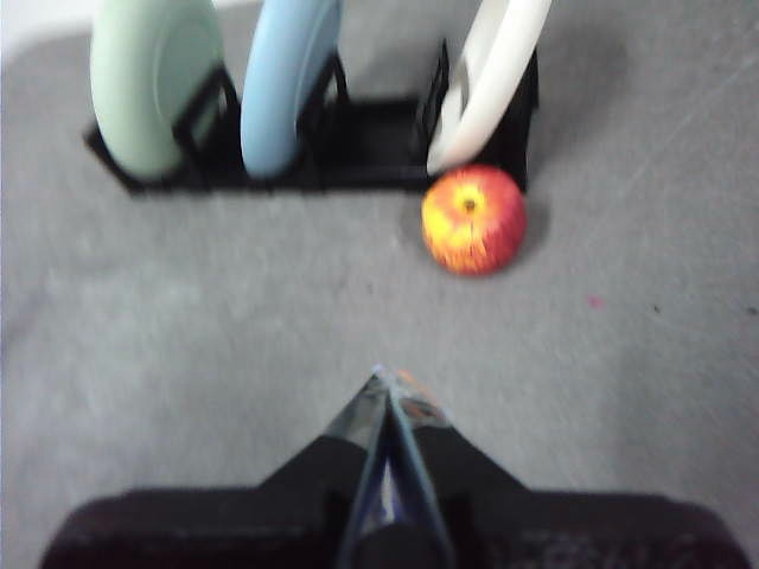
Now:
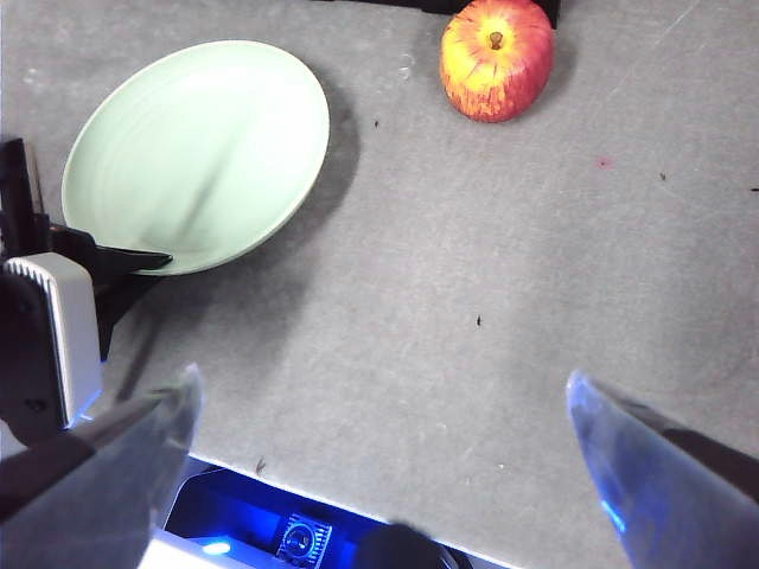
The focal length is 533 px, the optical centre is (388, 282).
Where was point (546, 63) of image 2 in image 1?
[519, 219]
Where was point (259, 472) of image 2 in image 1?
out of view
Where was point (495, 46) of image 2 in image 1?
[469, 211]
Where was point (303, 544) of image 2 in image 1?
out of view
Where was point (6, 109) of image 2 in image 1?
[24, 310]
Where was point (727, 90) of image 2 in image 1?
[697, 225]
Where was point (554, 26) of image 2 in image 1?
[524, 191]
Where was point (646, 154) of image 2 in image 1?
[634, 290]
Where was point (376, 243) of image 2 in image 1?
hidden
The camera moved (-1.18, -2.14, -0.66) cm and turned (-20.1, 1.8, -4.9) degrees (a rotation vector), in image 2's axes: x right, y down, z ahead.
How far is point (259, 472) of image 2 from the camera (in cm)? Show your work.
Match in image 1: out of view, so can't triangulate
Estimated depth ≈ 32.9 cm
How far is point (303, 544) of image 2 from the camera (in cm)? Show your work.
Match in image 1: out of view, so can't triangulate
Estimated depth ≈ 85.5 cm
